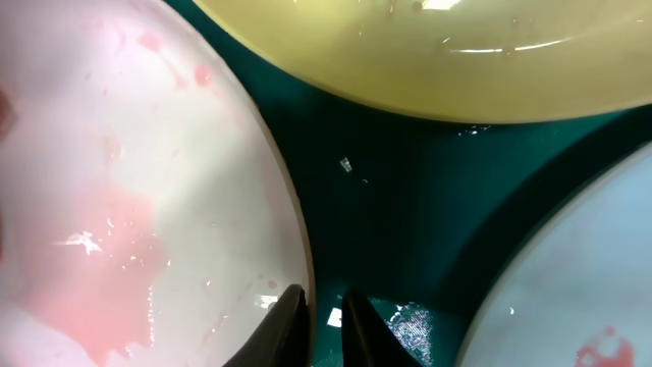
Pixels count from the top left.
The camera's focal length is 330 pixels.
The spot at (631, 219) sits 8.5 cm from the camera.
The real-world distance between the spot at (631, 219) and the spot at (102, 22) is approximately 16.3 cm.
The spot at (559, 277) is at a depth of 9.1 cm.
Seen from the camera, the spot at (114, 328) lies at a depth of 12.3 cm.
